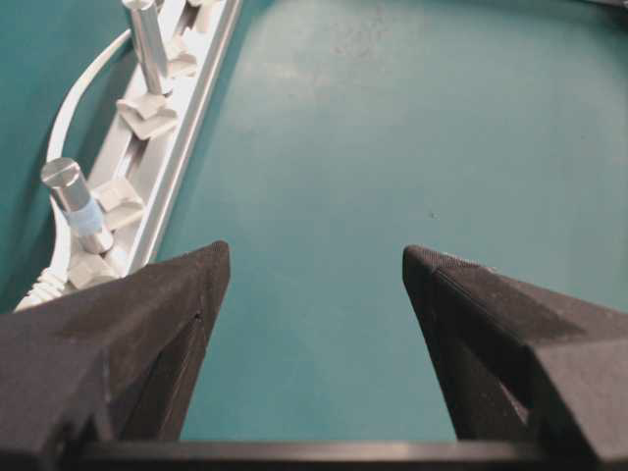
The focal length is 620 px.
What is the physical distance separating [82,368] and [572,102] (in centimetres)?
31.3

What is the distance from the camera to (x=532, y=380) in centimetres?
9.1

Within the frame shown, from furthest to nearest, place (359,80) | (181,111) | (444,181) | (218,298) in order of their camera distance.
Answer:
1. (359,80)
2. (444,181)
3. (181,111)
4. (218,298)

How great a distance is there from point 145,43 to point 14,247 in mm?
110

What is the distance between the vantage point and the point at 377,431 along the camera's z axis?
24.8cm

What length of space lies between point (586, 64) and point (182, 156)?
228mm

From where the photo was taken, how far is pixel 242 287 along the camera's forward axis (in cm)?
27.5

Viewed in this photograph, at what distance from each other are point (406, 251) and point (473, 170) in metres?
0.16

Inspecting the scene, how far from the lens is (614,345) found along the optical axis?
0.297 ft

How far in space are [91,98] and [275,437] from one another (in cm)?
19.2

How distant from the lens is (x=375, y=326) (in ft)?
0.88

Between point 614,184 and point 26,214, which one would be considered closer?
point 26,214

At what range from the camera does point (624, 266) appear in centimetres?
28.8

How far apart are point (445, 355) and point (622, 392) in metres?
0.05

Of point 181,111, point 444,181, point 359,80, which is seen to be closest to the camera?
point 181,111

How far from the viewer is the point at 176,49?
28.7 centimetres

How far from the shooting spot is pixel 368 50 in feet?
1.12

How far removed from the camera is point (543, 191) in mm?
305

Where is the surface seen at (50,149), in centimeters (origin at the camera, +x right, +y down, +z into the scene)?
(-11.8, -3.8, 29.0)

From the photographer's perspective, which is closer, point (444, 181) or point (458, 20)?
point (444, 181)

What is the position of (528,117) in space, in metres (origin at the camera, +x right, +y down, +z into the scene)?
(0.118, -0.060, 0.326)

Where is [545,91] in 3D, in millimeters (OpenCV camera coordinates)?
(130, -75, 334)

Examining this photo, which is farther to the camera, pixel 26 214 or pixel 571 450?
pixel 26 214
